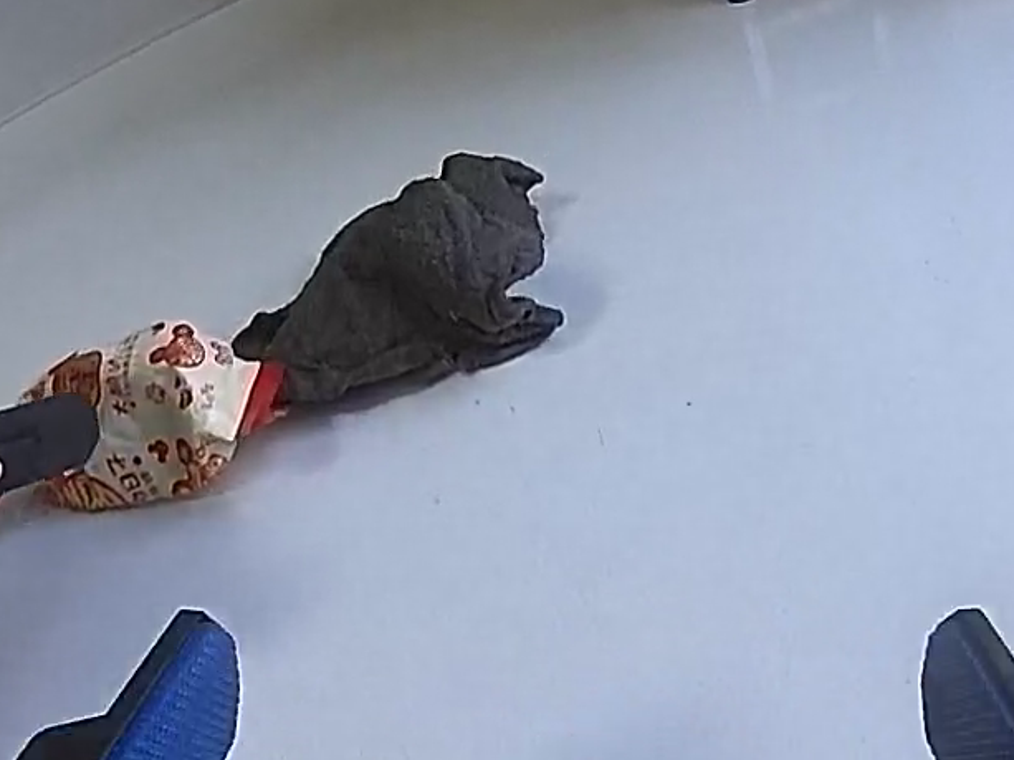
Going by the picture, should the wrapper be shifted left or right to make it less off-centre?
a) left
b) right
b
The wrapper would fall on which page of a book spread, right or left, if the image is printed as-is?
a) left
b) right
a
